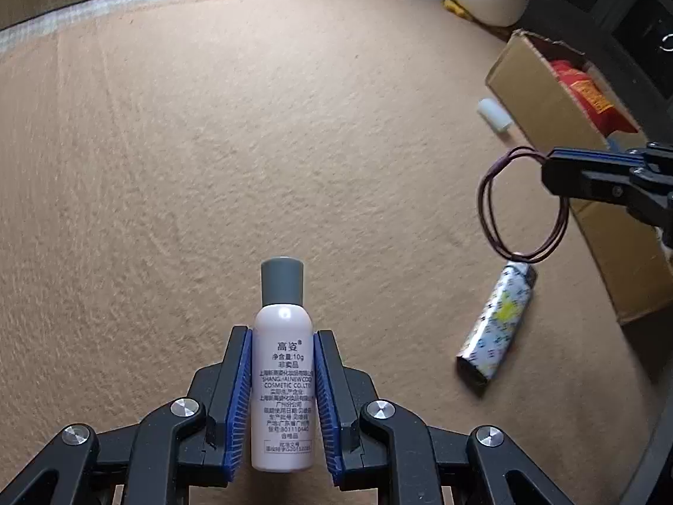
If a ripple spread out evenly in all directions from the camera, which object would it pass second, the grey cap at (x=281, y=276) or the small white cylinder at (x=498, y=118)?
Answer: the small white cylinder
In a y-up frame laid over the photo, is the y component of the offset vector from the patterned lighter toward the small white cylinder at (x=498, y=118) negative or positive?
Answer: positive
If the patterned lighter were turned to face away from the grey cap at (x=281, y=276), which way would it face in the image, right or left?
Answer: right
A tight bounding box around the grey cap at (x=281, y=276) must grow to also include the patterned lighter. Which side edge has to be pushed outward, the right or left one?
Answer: right
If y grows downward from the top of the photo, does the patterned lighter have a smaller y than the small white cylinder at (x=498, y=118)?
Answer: no
